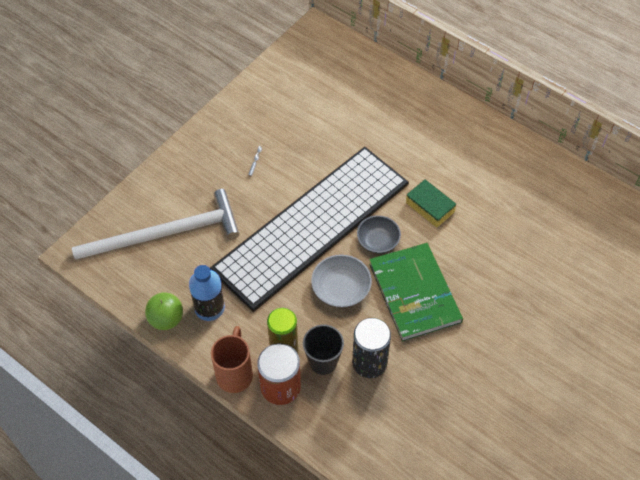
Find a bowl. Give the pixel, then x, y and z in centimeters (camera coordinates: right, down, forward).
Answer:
(378, 234), at (11.8, -1.1, 197.1)

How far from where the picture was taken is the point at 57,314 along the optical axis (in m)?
2.75

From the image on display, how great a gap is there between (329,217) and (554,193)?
47.2 cm

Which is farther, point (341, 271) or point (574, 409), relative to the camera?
point (341, 271)

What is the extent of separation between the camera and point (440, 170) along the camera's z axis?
6.761ft

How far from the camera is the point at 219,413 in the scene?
8.492ft

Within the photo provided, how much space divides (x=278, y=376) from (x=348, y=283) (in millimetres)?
296

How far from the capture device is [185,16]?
3362mm

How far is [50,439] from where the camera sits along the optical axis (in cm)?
176.3

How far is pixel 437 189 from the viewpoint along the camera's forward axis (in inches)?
78.60

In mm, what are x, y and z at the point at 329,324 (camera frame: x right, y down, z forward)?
(18, 161, 1868)

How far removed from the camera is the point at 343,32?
227.3cm

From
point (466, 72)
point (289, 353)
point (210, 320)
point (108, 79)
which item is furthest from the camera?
point (108, 79)

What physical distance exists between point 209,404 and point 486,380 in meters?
1.01

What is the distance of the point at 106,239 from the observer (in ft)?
6.38

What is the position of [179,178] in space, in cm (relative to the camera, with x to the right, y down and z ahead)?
(-29.5, -12.9, 205.2)

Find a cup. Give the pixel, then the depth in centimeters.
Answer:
[323,348], 183.1 centimeters

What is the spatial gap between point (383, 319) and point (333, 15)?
0.80 meters

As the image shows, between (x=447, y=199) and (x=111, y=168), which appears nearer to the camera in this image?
(x=447, y=199)
